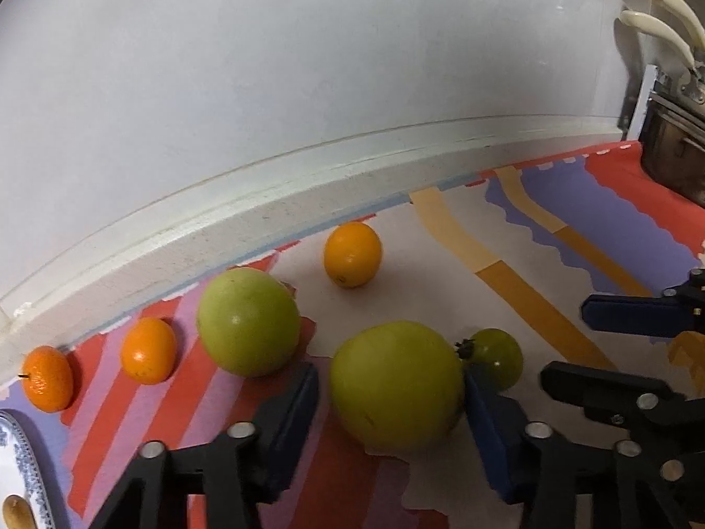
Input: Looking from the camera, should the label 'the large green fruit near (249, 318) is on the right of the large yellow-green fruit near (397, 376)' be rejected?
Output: yes
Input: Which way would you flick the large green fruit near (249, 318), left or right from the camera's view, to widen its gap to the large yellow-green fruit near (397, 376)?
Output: left
